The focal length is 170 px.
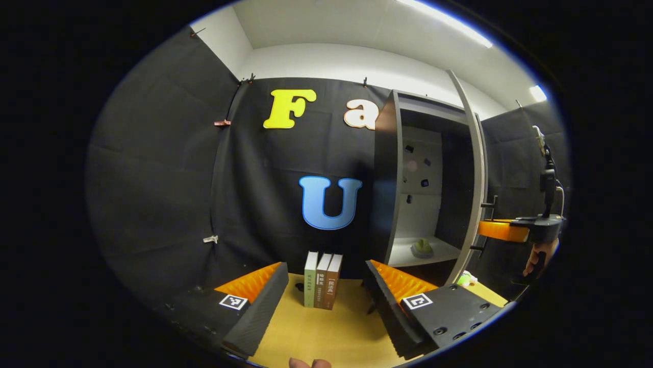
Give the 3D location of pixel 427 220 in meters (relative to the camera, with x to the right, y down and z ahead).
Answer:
(0.521, 0.195, 0.695)

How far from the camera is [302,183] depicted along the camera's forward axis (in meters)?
0.836

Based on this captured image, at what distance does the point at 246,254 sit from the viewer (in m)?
0.794

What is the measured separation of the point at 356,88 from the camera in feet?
2.861

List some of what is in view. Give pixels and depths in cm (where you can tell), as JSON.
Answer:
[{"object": "books", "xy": [321, 280], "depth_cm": 49.8}, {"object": "booth wall", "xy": [163, 168]}]

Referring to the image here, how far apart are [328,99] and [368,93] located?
27.9 centimetres

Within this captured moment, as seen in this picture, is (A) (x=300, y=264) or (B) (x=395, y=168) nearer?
(B) (x=395, y=168)

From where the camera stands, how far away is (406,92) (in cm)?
41.1

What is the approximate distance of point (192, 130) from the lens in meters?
0.502

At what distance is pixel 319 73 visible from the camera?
2.814 ft

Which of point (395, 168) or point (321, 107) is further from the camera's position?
point (321, 107)

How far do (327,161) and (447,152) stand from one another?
645mm

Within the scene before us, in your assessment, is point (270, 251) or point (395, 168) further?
point (270, 251)

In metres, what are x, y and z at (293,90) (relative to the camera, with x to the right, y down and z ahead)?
(-0.195, -0.662, 0.822)

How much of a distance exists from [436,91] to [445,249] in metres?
1.266

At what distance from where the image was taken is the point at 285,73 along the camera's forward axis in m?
0.844

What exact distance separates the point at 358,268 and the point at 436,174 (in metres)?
0.729

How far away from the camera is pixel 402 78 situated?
86.5cm
